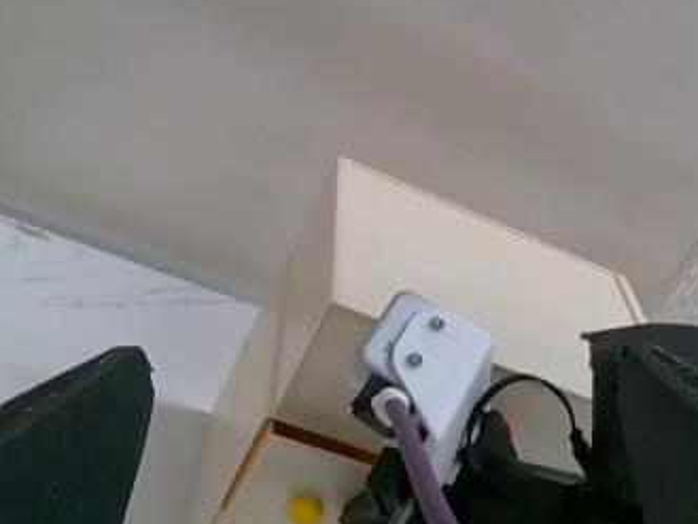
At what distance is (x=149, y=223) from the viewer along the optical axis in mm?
785

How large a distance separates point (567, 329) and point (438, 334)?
18.7 centimetres

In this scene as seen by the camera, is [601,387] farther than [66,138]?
No

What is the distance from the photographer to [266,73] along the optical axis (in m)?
0.711

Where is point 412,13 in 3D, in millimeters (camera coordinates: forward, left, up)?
(684, -53, 204)

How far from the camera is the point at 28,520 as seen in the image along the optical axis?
10.3 cm

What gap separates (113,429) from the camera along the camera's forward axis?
0.133 m

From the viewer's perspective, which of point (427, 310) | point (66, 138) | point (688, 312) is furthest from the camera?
point (66, 138)

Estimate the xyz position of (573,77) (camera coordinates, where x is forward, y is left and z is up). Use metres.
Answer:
(0.708, -0.195, 0.160)

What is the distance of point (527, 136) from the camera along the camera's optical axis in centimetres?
73.8

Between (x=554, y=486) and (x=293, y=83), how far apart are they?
0.473 meters

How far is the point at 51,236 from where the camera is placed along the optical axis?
2.443 feet

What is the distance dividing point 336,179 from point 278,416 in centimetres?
15.5

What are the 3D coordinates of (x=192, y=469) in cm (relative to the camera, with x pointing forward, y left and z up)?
(59.9, 11.1, -14.8)

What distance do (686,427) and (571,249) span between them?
0.709 m

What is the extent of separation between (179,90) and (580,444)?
51.3cm

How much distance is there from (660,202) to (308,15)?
0.369 meters

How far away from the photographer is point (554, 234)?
788 millimetres

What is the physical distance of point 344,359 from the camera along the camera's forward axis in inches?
16.47

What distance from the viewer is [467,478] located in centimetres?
34.7

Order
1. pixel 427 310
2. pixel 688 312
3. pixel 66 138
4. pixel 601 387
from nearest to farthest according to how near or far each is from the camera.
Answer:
pixel 601 387 → pixel 427 310 → pixel 688 312 → pixel 66 138

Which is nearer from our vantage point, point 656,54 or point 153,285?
point 656,54

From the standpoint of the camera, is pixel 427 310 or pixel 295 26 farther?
pixel 295 26
